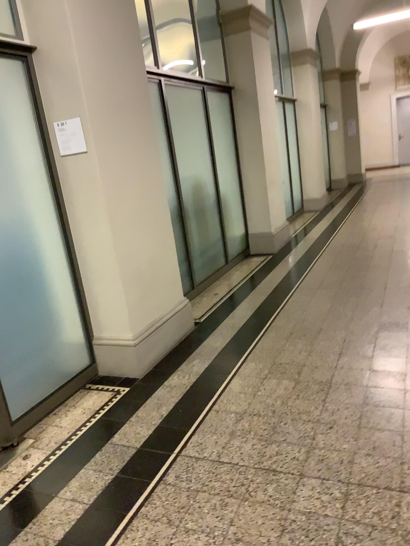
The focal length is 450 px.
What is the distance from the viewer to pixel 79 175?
2891 mm

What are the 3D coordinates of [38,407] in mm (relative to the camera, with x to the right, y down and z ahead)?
(-1000, 849, 2748)

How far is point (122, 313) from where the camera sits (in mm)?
3078

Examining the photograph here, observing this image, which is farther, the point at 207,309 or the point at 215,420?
the point at 207,309

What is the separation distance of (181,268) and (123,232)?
1.17 metres

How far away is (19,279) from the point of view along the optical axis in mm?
2680

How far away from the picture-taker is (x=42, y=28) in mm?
2736

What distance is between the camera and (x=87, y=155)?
2842 mm

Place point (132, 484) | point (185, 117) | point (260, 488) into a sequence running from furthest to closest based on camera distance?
point (185, 117), point (132, 484), point (260, 488)

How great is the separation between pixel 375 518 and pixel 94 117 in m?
2.57

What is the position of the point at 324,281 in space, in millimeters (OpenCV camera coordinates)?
(1209, 146, 4559)

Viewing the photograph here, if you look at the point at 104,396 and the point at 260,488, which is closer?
the point at 260,488

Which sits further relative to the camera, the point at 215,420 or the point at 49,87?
the point at 49,87

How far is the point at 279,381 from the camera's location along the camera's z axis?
279 centimetres

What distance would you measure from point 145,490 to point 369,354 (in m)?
1.68

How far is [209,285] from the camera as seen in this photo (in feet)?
15.9

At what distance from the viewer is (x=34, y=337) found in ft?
9.03

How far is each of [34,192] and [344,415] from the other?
2.23m

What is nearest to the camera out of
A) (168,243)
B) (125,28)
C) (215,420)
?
(215,420)

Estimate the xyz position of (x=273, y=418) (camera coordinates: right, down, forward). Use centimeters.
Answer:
(37, 81, 243)

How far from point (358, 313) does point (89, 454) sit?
232 cm

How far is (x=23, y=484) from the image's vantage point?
2.17 meters

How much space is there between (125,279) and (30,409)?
98 centimetres
